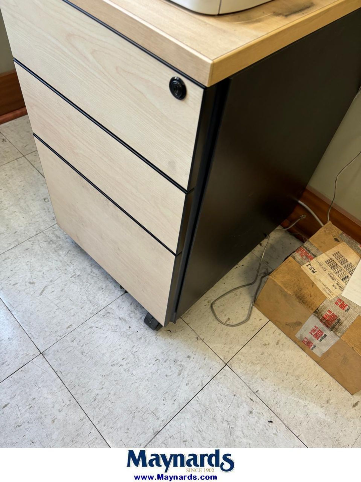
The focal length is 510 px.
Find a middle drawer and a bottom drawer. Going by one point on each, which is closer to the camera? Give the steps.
Middle drawer: at (105, 162), depth ≈ 86.3 cm
Bottom drawer: at (109, 235), depth ≈ 100.3 cm
Depths: 86.3 < 100.3
Closer: middle drawer
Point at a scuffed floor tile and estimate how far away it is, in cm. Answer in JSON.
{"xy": [131, 371], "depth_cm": 107.3}
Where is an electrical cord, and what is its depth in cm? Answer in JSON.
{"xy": [251, 283], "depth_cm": 123.4}
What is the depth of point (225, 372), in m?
1.095
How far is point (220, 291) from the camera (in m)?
1.215
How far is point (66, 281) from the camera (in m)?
1.186
